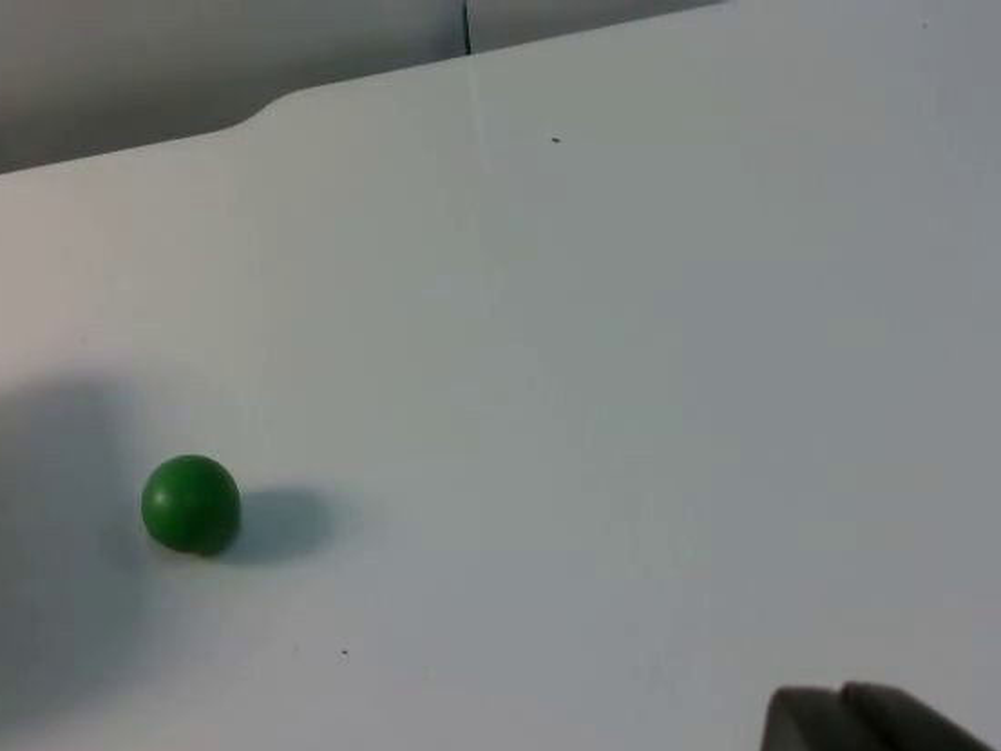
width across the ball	4.3 cm
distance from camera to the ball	47.4 cm
